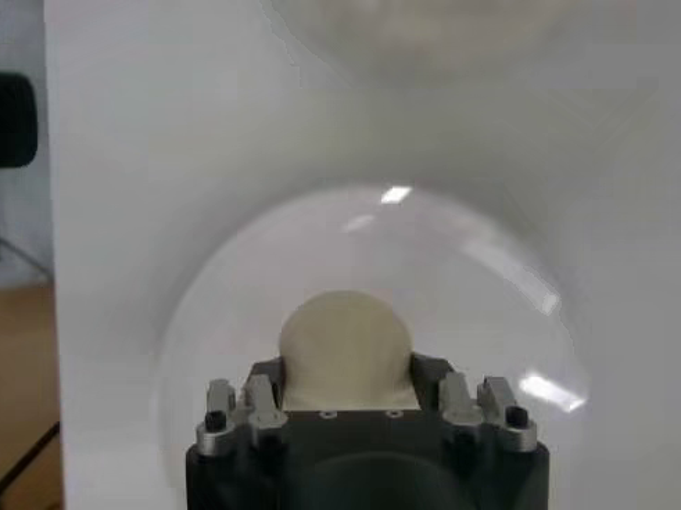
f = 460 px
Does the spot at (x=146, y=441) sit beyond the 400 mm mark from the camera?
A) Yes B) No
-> B
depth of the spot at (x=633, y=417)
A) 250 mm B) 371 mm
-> B
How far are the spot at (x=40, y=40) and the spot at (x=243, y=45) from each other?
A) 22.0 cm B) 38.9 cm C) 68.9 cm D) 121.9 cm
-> C
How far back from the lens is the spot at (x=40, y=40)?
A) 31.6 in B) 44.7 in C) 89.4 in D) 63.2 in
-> A
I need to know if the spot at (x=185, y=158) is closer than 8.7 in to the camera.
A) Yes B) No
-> B
